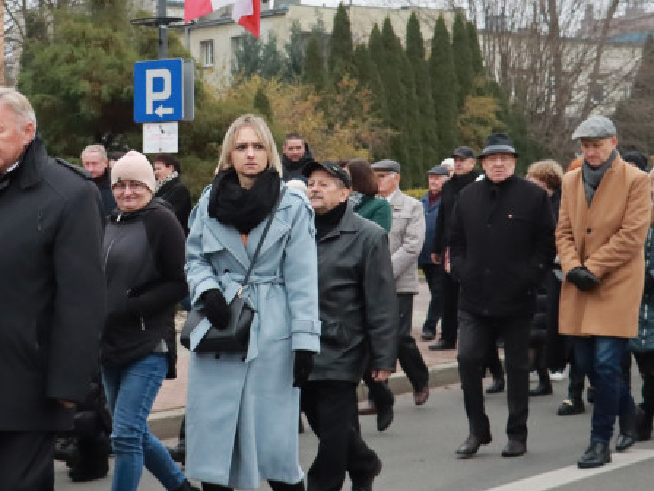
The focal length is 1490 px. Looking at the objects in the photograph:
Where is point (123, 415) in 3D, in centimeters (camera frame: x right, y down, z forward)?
(-94, 79, 685)

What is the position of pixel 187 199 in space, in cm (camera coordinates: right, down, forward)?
(-97, -32, 1027)

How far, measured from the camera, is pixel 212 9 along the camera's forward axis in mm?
18179

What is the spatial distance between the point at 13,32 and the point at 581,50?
1675 centimetres

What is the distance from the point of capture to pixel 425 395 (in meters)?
11.8

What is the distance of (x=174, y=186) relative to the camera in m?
9.93

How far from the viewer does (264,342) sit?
6066 mm

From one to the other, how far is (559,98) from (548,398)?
3252 cm

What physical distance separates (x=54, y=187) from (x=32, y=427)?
804mm

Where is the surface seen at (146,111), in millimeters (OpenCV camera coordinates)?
(-1937, -1437, 15872)

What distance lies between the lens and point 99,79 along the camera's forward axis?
883 inches

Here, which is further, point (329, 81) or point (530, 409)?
point (329, 81)

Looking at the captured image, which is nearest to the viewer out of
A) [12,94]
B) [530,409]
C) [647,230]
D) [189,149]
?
[12,94]

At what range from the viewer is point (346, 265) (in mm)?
7299

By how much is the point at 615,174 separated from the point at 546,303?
3.10 metres

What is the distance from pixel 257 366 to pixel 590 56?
39707mm

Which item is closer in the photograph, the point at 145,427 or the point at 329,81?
the point at 145,427

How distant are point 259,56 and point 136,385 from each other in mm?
60289

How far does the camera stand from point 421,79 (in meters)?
45.5

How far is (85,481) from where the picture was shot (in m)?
8.53

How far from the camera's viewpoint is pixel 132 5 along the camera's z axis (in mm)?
24283

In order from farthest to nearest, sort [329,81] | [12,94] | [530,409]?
[329,81], [530,409], [12,94]

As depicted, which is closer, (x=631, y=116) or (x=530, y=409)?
(x=530, y=409)
